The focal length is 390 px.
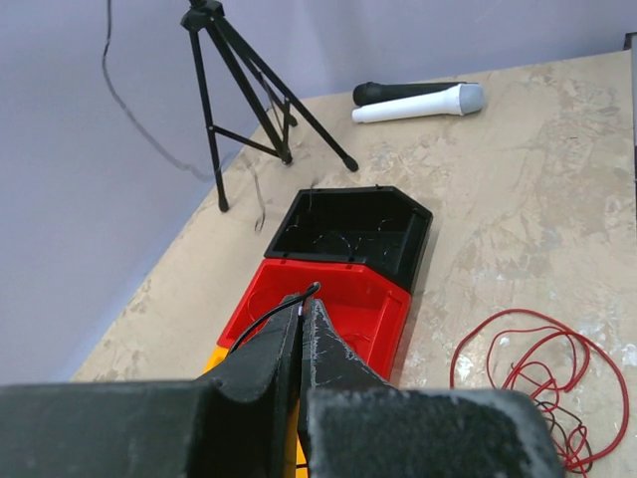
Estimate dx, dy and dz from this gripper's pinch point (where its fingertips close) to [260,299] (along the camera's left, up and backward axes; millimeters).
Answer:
(69, -44, -318)

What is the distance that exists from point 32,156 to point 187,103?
1.017ft

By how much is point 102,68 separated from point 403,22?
541 mm

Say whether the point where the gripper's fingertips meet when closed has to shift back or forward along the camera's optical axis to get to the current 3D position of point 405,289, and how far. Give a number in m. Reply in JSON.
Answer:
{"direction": "forward", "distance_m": 0.278}

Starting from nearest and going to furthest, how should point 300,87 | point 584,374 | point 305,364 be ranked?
point 305,364, point 584,374, point 300,87

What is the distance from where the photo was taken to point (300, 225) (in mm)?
528

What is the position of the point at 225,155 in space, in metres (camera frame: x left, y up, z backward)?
(0.220, 0.191, -0.856)

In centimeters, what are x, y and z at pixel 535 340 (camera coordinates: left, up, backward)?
(-20.5, -9.5, -37.3)

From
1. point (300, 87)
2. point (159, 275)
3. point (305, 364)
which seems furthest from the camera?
point (300, 87)

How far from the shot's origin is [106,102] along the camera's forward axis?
0.66 m

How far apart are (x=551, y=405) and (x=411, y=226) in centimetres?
23.1

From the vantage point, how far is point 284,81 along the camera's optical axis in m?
0.93

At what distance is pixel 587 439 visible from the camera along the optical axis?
0.31 m

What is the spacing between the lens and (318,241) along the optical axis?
550 millimetres

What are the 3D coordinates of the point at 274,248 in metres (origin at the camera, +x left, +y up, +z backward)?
(0.064, -0.008, -0.490)

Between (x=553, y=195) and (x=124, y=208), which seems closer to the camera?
(x=553, y=195)

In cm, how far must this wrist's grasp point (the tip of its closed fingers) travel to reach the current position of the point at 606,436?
31.1

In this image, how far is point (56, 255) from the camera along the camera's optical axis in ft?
1.99

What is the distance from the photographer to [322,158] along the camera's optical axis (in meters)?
0.72

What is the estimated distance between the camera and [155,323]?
60.6cm

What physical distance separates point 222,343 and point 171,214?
434mm

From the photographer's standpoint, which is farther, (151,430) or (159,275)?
(159,275)

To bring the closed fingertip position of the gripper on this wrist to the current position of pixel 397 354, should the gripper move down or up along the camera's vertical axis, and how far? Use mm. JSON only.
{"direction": "down", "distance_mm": 96}

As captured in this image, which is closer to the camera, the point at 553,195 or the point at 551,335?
the point at 551,335

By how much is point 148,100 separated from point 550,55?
2.369 feet

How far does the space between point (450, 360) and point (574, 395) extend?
0.11 m

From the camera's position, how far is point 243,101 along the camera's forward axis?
910mm
